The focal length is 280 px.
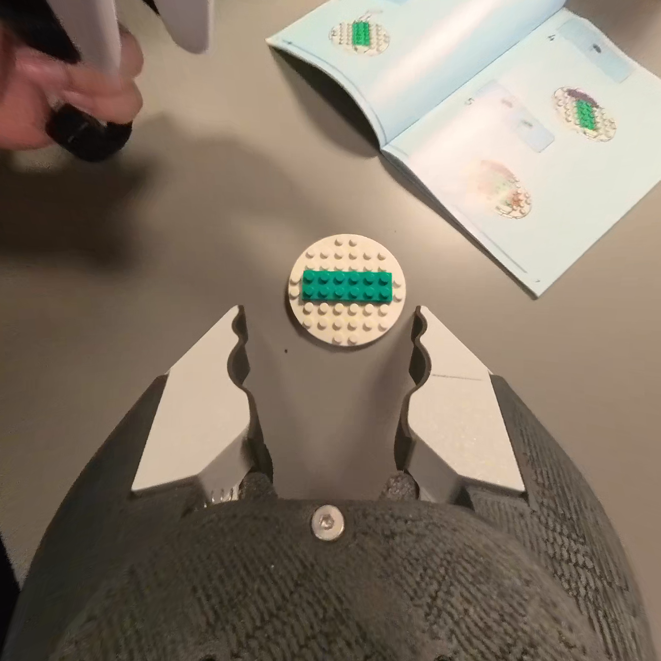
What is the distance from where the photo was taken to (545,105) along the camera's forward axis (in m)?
0.176

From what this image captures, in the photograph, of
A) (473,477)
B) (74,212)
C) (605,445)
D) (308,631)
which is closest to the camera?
(308,631)

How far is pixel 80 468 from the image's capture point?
0.450 ft

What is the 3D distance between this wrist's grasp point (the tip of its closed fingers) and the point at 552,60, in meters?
0.221

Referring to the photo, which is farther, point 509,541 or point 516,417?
point 516,417

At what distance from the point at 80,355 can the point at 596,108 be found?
0.341 meters

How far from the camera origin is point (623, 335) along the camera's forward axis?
0.148 meters

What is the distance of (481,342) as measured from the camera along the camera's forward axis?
0.148 metres

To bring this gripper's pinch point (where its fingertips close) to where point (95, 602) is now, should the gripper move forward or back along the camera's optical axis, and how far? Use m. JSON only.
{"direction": "back", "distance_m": 0.111}

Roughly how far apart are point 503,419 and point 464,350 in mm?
30

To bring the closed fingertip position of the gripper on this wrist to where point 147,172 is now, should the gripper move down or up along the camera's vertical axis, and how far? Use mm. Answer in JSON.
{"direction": "up", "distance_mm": 84}

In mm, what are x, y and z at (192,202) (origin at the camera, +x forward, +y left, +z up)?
(168, 83, 77)

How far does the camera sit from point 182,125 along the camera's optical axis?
0.179 meters

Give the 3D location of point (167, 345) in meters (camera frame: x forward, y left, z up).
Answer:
(0.150, 0.088, -0.008)

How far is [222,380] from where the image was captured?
0.087m

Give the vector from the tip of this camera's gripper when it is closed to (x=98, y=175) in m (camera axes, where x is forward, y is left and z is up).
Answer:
(0.018, 0.143, 0.082)

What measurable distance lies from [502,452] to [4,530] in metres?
0.217

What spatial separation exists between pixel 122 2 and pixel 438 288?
0.995ft

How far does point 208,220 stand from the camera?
165 millimetres

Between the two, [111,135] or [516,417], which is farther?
[111,135]

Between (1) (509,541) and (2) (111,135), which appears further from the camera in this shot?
(2) (111,135)

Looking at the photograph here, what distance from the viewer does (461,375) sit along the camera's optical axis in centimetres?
8.8

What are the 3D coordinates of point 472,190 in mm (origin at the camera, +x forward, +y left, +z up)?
(165, -85, 83)

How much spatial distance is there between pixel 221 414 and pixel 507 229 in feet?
0.579

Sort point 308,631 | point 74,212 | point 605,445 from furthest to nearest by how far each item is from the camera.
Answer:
1. point 74,212
2. point 605,445
3. point 308,631

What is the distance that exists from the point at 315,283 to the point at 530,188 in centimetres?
14.1

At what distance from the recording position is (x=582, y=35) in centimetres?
18.5
